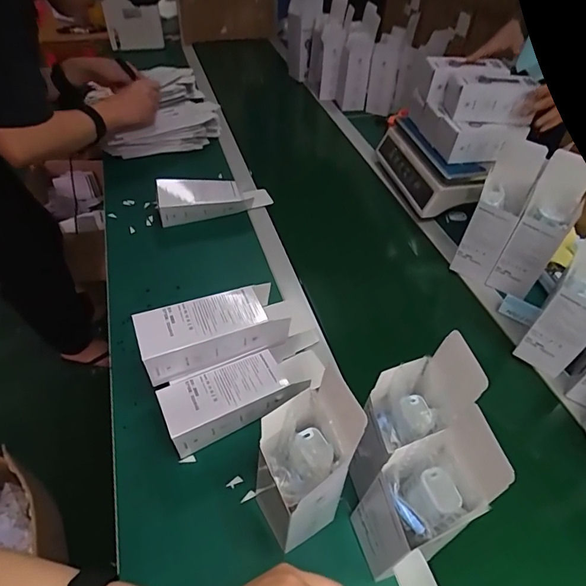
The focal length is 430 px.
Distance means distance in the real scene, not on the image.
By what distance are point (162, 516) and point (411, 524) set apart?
0.325 meters

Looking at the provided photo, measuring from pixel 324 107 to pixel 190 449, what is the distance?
3.670 ft

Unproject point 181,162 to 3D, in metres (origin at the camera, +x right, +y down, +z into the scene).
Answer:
(-0.293, -0.341, 1.138)

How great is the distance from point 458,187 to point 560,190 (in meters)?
0.208

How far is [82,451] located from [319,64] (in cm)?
183.8

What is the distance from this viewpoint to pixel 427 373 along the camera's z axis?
472 mm

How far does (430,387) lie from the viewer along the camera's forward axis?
0.463 m

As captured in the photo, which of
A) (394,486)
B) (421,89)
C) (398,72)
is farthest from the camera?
(398,72)

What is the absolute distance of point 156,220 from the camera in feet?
2.980

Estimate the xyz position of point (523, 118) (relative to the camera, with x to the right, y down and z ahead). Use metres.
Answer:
(0.446, -0.337, 0.839)

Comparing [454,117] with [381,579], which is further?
[454,117]

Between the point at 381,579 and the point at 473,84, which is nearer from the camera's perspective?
the point at 381,579

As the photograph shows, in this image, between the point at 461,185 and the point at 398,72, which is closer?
the point at 461,185

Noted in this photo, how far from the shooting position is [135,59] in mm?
1462

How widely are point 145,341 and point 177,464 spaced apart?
0.583 feet

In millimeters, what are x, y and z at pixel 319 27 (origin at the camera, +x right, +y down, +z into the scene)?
(79, -797, 1303)

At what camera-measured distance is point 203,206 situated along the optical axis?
87.9cm

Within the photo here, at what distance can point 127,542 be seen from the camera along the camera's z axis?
52.6cm

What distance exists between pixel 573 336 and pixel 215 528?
0.557 metres

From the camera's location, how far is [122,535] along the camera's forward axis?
531mm

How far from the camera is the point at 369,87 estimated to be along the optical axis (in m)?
1.237

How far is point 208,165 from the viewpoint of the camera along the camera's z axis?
3.832 feet

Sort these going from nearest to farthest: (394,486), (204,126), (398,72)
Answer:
1. (394,486)
2. (204,126)
3. (398,72)
